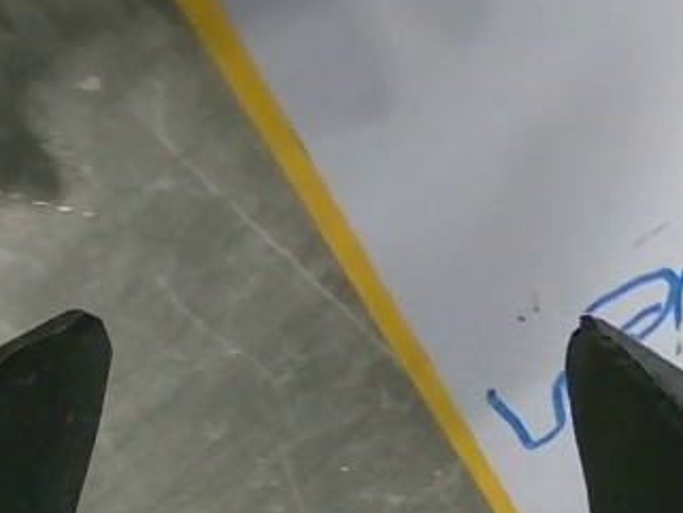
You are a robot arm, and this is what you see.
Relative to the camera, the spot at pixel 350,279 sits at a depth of 8.1 inches.
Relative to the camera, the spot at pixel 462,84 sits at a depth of 7.4 inches.
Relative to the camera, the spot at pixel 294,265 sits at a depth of 7.8 inches.
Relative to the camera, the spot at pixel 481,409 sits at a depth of 9.6 inches.
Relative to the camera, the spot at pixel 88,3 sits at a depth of 6.0 inches.
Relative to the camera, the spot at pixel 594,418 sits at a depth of 5.2 inches.
